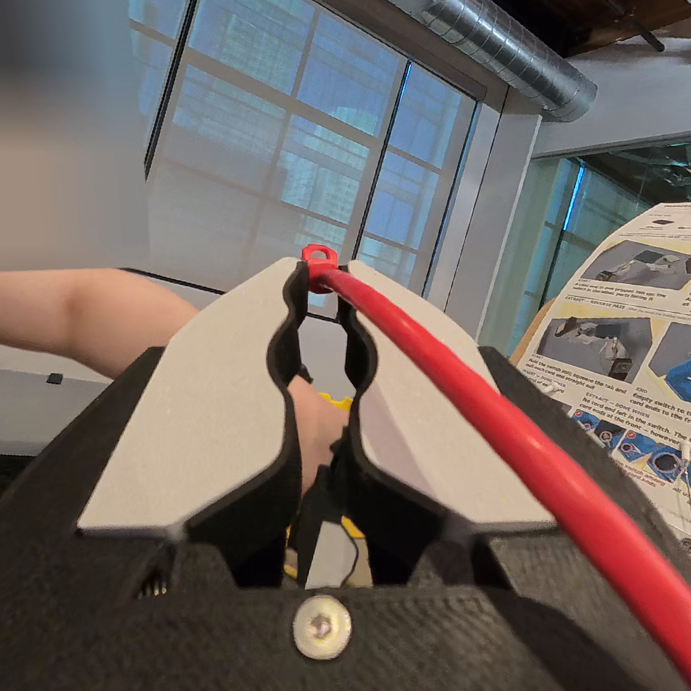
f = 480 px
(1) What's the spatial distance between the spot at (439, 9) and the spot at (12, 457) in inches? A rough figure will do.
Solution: 120 in.
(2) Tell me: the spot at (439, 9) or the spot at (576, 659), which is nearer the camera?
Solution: The spot at (576, 659).
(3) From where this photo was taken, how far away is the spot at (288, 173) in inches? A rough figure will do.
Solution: 125 in.
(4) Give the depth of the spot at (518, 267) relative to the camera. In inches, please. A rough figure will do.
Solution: 151 in.
